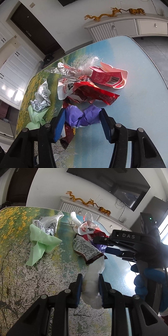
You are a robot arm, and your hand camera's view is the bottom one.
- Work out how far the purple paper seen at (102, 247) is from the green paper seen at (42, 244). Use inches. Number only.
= 5.4
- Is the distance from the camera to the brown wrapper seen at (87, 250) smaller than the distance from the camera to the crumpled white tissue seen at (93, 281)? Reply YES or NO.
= NO
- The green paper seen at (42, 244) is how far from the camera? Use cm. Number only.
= 13.2
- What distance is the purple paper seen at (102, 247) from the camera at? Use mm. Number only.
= 193
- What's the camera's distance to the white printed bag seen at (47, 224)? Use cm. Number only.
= 17.2
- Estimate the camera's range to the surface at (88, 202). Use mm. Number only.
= 1087
